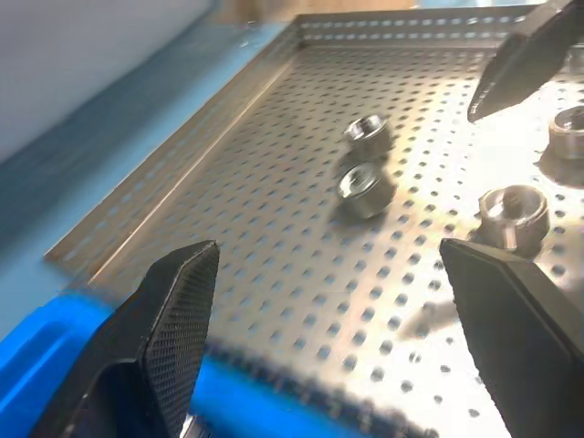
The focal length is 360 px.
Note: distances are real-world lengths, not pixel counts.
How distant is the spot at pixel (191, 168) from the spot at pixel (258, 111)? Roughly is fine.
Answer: Around 11 cm
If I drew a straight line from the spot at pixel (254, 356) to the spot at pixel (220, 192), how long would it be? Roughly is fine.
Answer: Around 16 cm
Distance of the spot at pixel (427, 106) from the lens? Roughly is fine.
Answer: Around 33 cm
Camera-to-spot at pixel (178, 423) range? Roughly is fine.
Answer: Around 7 cm
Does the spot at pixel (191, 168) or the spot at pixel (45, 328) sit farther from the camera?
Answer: The spot at pixel (191, 168)
